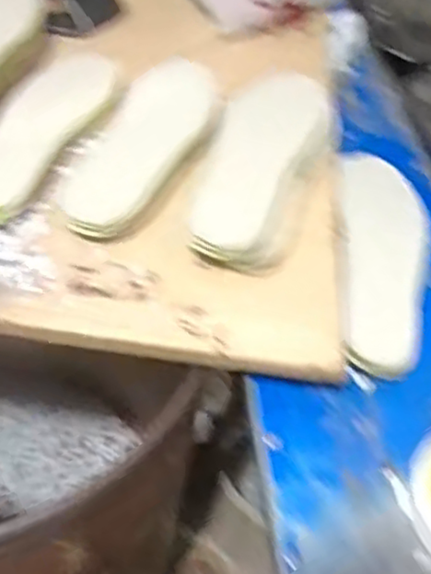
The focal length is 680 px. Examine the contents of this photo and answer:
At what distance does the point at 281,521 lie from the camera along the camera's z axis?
51.0 cm

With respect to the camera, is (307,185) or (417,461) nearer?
(417,461)

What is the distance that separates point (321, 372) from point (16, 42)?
1.411 ft

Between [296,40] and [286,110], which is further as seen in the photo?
[296,40]

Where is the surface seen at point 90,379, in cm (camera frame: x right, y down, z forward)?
(-21.2, 15.4, 116.4)

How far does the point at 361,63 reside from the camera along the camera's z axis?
35.88 inches

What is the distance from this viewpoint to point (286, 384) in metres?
0.59

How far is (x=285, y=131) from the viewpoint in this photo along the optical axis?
0.66 m

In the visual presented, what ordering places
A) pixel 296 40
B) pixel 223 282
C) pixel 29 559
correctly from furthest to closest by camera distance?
pixel 296 40, pixel 223 282, pixel 29 559

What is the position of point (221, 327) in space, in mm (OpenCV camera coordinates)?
(4, 31, 559)

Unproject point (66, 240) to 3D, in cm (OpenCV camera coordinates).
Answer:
(-12.9, -4.1, 58.6)

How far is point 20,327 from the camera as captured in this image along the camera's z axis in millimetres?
542

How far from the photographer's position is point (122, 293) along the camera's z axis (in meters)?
0.57

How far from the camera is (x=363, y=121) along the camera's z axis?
0.80 meters

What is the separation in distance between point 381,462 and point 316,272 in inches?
6.16

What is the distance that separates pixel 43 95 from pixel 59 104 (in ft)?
0.06

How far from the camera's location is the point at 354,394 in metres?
0.60

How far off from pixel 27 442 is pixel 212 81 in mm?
701

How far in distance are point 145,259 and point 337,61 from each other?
492 millimetres

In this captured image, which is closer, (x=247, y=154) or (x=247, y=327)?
(x=247, y=327)

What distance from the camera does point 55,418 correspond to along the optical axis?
115.3 centimetres

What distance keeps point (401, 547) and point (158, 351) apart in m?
0.22

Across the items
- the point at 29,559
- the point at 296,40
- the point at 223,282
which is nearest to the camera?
the point at 29,559
